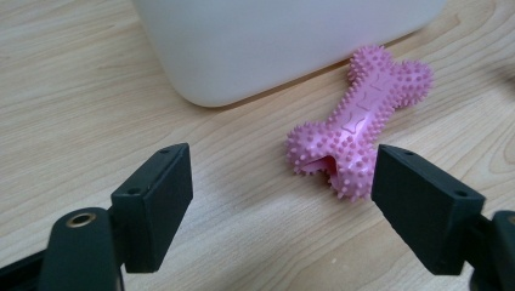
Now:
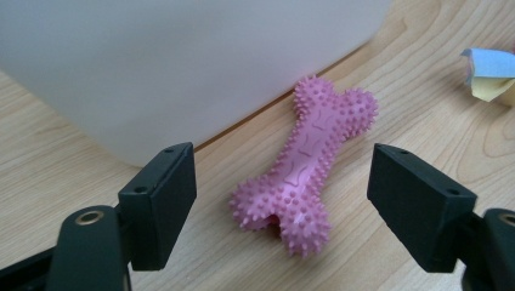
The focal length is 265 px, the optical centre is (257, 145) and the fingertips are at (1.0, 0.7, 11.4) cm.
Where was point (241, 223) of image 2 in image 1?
[296, 160]
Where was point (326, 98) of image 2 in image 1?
[384, 65]
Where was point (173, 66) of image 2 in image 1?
out of view
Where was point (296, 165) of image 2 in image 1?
[355, 116]
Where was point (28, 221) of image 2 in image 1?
[87, 140]
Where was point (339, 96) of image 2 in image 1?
[397, 64]
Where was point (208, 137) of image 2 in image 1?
[264, 88]
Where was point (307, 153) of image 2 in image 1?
[365, 107]
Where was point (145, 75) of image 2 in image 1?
out of view
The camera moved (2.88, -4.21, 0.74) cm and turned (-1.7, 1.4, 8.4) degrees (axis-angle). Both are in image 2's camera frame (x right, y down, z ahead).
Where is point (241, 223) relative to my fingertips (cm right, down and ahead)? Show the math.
In image 1: (296, 160)
Lens distortion: small
Without the rotation = (296, 160) rotated by (1.7, -1.4, -8.4) degrees = (291, 147)
Parallax in y = 147 - 223 = -76 px
Pixels from centre = 147 - 145 = 2 px
Depth = (focal length · move down - pixels from centre · move ahead) / parallax = (265 · (-4.21) - 2 · 0.74) / (-76) = (-1115.65 - 1.48) / (-76) = -1117.13 / (-76) = 14.7 cm
Right of the camera = (x - centre x) · depth / focal length = (241 - 257) · 14.7 / 265 = -0.9 cm
Down from the camera = (y - centre y) · depth / focal length = (223 - 145) · 14.7 / 265 = 4.3 cm
From the fingertips = (right, down, depth) - fingertips = (-0.9, 4.3, 14.7) - (1.0, 0.7, 11.4) = (-1.9, 3.6, 3.3) cm
Would closing now pinch that exact spot? no
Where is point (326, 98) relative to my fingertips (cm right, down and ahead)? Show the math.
In image 1: (384, 65)
Lens distortion: small
Without the rotation = (384, 65) rotated by (1.7, -1.4, -8.4) degrees = (364, 40)
Parallax in y = 40 - 98 = -58 px
Pixels from centre = 40 - 145 = -105 px
Depth = (focal length · move down - pixels from centre · move ahead) / parallax = (265 · (-4.21) - (-105) · 0.74) / (-58) = (-1115.65 - (-77.7)) / (-58) = -1037.95 / (-58) = 17.9 cm
Right of the camera = (x - centre x) · depth / focal length = (326 - 257) · 17.9 / 265 = 4.7 cm
Down from the camera = (y - centre y) · depth / focal length = (98 - 145) · 17.9 / 265 = -3.2 cm
From the fingertips = (right, down, depth) - fingertips = (4.7, -3.2, 17.9) - (1.0, 0.7, 11.4) = (3.7, -3.9, 6.5) cm
Would closing now pinch that exact spot? no
